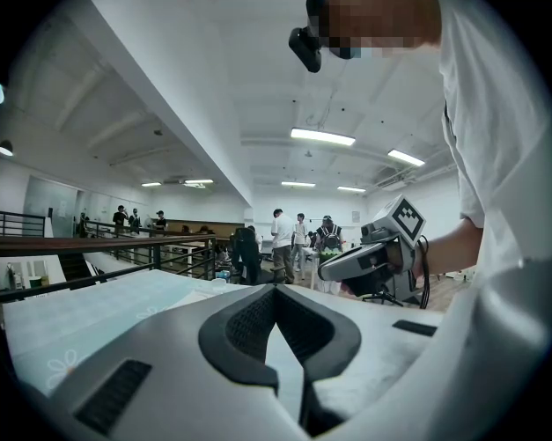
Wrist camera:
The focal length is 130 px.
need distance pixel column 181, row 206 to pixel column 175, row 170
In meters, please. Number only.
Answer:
1.73
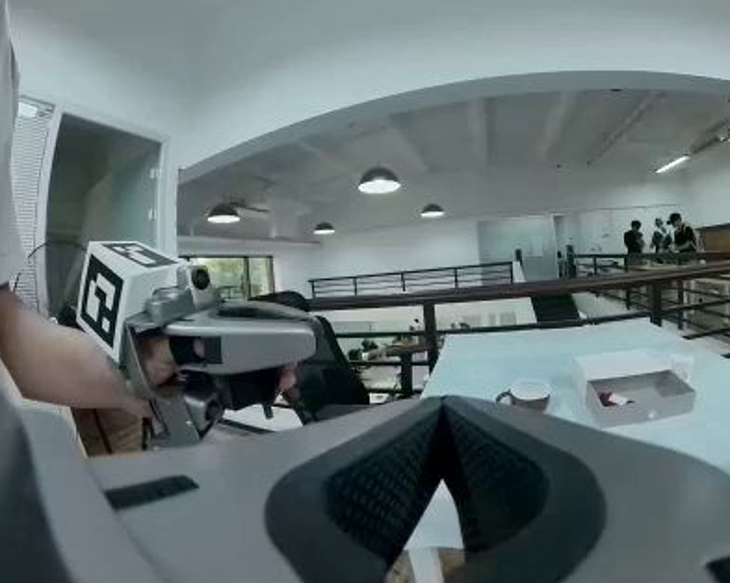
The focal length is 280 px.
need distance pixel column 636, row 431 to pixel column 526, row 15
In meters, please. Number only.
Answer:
2.16
